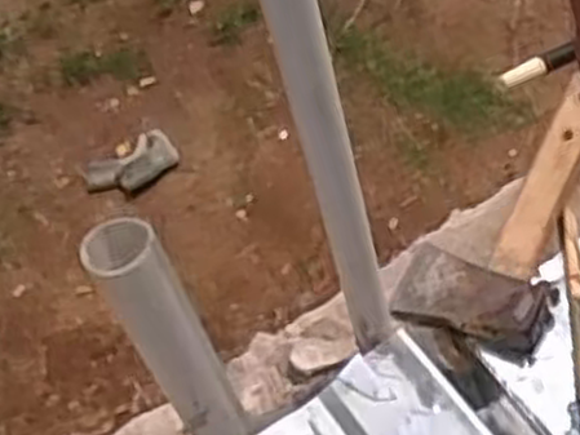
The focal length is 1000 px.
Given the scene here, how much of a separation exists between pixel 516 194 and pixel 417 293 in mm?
100

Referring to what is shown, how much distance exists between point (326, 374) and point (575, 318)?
0.162 metres

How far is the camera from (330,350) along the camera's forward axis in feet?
2.119

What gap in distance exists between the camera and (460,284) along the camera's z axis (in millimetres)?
643

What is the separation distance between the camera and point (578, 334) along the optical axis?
0.621m

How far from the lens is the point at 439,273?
66.0 cm

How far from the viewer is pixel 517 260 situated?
64.0cm

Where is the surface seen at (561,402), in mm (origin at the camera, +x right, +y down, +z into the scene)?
(166, 113, 600)

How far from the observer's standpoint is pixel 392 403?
0.584m

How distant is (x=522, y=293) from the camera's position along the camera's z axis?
61.9cm

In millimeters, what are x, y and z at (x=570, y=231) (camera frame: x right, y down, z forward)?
(188, 11, 650)

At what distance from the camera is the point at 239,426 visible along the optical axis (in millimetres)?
586

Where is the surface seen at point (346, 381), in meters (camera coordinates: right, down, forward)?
(0.036, 0.096, 0.598)

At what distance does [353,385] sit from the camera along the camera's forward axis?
59.7 centimetres
